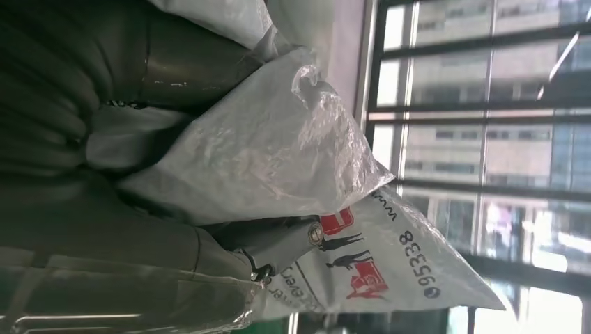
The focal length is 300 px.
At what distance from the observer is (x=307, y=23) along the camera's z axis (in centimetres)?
57.8

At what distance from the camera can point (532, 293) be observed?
2.132 metres

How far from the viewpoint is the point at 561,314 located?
2033 mm

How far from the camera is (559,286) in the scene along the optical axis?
205.5 centimetres

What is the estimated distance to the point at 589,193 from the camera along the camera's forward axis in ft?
6.741

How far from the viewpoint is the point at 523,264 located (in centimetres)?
218.5

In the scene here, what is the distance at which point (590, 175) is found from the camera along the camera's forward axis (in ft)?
6.782
